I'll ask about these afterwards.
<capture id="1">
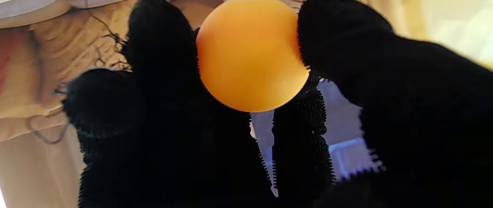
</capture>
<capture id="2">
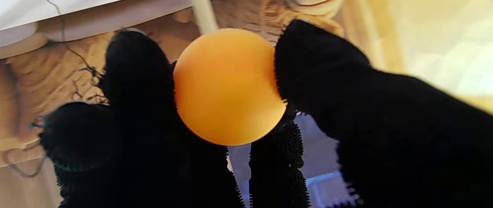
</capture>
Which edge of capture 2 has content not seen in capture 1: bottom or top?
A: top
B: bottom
A

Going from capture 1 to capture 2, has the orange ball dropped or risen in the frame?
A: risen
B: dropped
B

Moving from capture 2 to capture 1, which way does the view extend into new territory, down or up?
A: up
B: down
B

